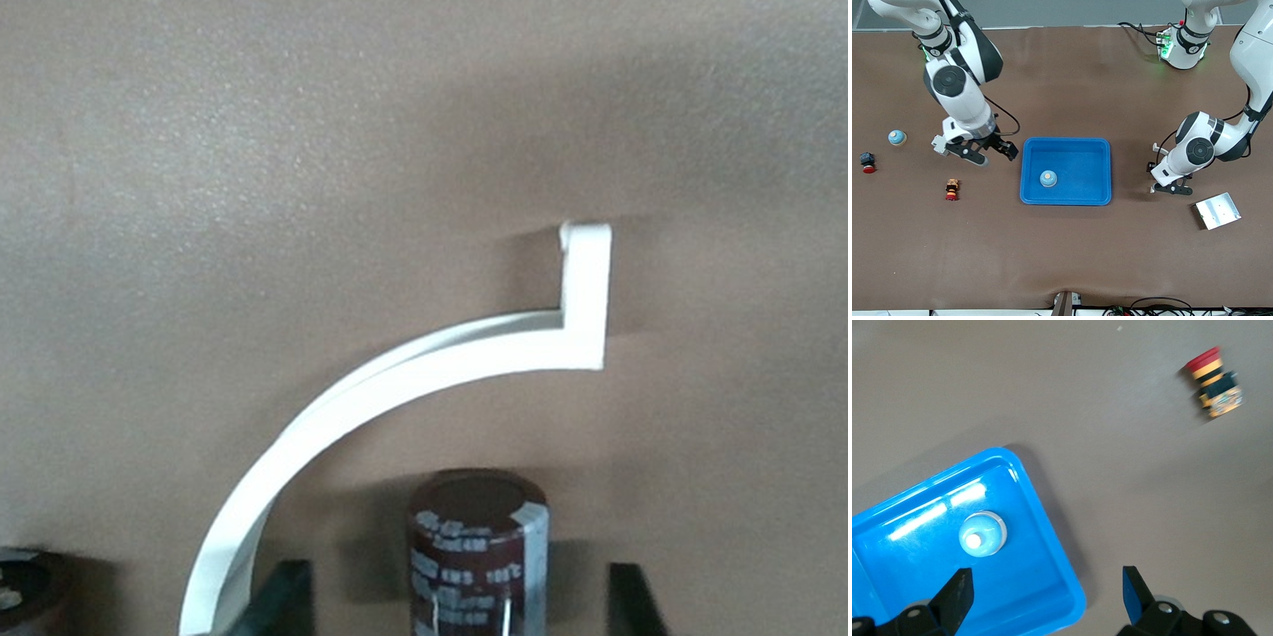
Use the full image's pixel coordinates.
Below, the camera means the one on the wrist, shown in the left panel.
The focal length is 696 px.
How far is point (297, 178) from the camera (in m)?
0.141
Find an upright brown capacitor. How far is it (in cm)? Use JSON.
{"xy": [479, 596], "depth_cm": 13.2}
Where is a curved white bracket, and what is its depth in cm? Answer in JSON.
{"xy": [409, 390], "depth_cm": 12.8}
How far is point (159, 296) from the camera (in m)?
0.148
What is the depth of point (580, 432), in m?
0.155
